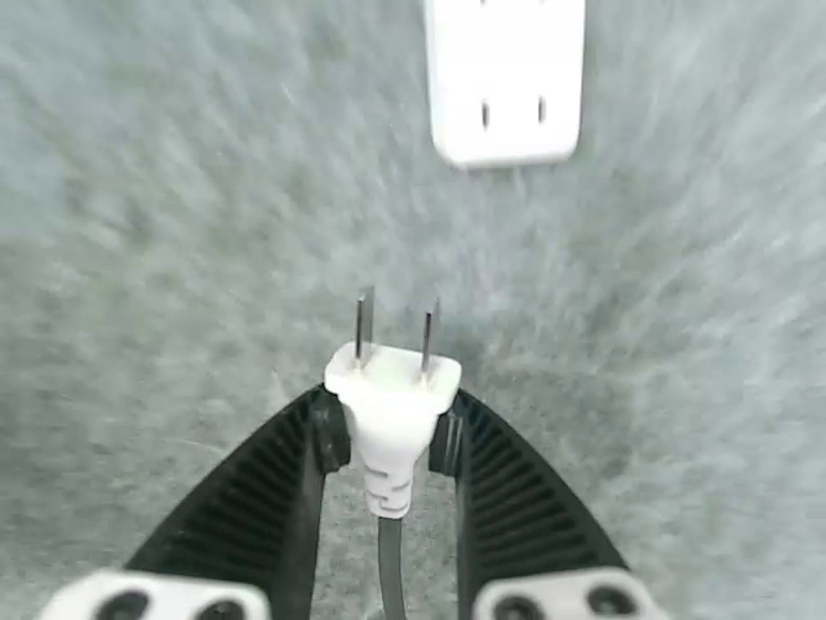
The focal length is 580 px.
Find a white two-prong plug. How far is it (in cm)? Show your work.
Position in the image: (394, 393)
Endpoints: (325, 376), (436, 421)
Size in pixels = sqrt((436 - 325)**2 + (421 - 376)**2) = 120 px
Real size ~ 2.6 cm
Distance from the camera = focal length * real size / size in pixels = 580 * 2.6 / 120 = 12.6 cm
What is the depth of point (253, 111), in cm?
14.1
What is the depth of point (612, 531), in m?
0.216
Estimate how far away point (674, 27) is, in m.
0.149
